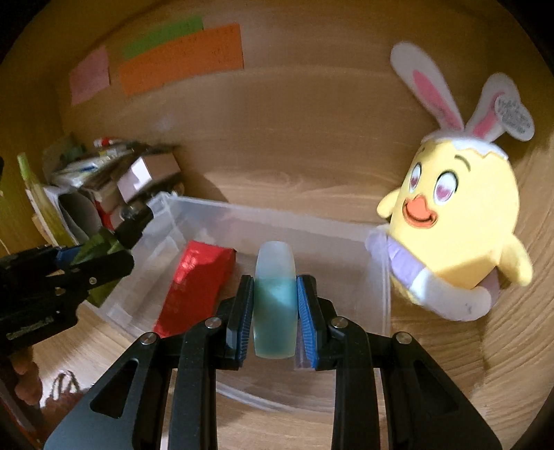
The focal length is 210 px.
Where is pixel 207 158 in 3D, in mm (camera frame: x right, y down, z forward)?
(-95, -103, 289)

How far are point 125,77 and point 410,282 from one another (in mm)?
446

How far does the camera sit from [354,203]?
0.287 metres

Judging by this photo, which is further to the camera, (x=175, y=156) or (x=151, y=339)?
(x=175, y=156)

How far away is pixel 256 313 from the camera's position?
0.353ft

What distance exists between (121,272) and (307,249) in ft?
0.589

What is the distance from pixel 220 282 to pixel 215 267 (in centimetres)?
1.8

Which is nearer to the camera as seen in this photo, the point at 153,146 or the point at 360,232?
the point at 360,232

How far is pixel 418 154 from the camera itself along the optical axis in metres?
0.173

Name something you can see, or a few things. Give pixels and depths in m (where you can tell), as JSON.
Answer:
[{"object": "red box", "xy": [194, 287], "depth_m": 0.205}, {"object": "clear bin", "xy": [377, 277]}, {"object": "teal bottle", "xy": [274, 301], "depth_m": 0.107}, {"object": "yellow chick plush", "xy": [457, 225]}]

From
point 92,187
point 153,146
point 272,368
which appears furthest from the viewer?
point 153,146

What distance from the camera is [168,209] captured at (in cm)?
25.3

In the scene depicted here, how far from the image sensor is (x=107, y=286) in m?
0.120

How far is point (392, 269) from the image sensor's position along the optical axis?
157 millimetres

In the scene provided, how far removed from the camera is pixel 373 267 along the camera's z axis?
0.183 m

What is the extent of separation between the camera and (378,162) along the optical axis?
24.1 cm

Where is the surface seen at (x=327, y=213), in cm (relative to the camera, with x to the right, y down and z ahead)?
(8.0, -2.4, 30.7)

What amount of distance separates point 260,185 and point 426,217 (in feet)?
0.723
